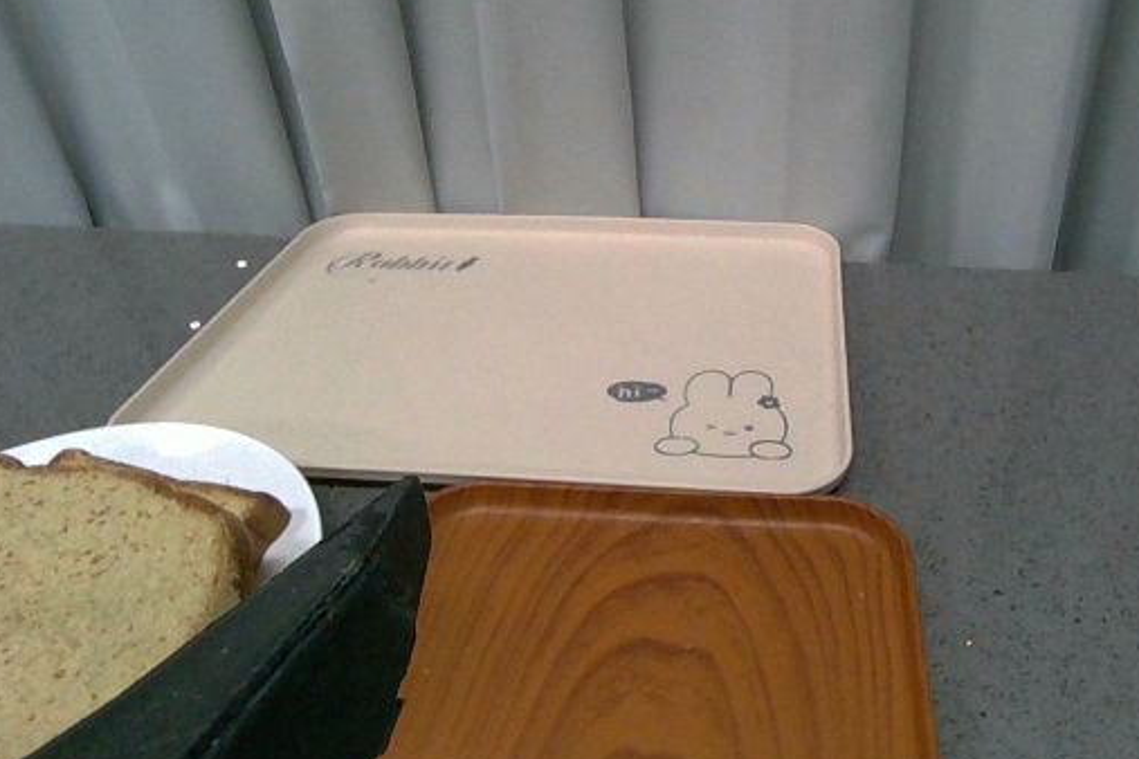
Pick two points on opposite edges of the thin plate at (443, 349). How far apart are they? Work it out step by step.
Actual size ≈ 38.3 cm
Edges: (192, 339), (843, 360)
Apparent size = √((843 - 192)² + (360 - 339)²) = 651 px
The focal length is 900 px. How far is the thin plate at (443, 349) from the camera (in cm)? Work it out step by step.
Distance = focal length · actual size / apparent size = 900 · 38.3 / 651 = 52.9 cm
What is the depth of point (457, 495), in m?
0.414
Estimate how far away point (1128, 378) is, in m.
0.503
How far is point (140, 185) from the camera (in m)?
0.663
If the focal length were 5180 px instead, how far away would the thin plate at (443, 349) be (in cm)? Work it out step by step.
Distance = focal length · actual size / apparent size = 5180 · 38.3 / 651 = 304.8 cm
